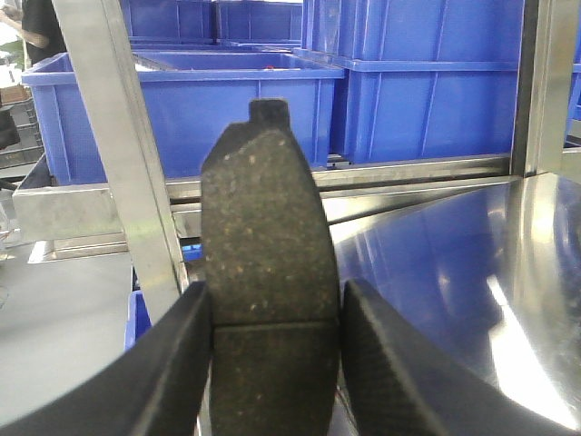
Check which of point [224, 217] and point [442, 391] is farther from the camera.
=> point [224, 217]
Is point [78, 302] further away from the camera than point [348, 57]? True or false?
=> True.
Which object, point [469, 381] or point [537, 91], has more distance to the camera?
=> point [537, 91]
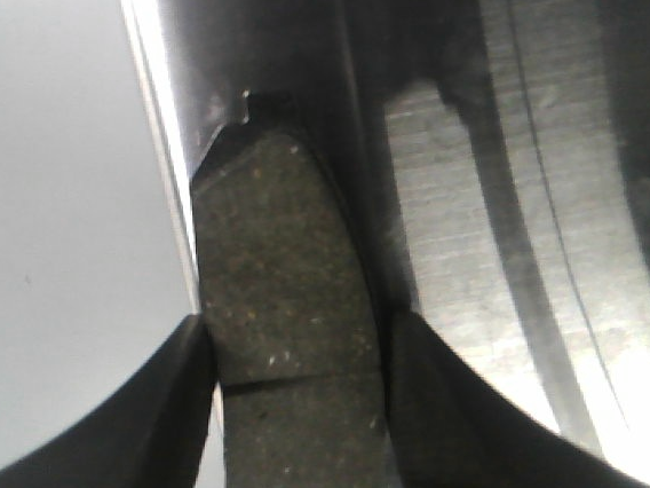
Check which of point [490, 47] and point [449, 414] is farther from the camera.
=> point [490, 47]
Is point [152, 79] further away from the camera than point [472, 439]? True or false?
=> True.
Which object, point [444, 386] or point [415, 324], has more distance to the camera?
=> point [415, 324]
